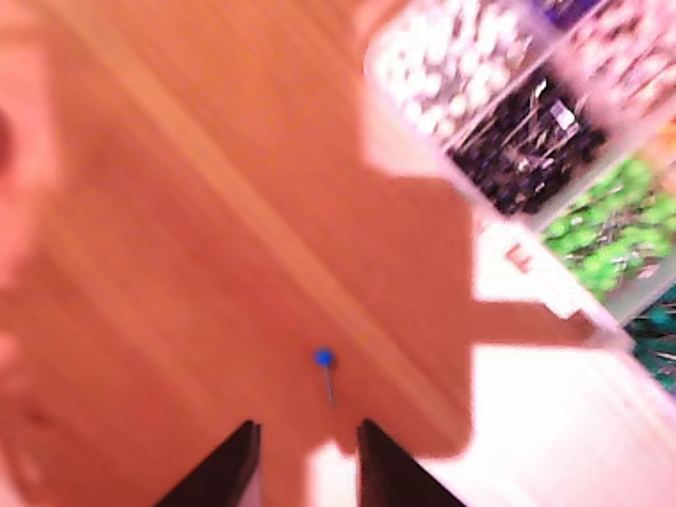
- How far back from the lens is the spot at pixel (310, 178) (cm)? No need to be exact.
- 18 centimetres.
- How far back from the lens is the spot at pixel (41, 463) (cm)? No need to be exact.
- 19 centimetres.
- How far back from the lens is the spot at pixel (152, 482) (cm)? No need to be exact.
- 19 centimetres.
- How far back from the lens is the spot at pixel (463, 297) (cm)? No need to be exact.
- 19 centimetres.
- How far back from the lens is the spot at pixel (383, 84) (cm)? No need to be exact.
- 18 centimetres.
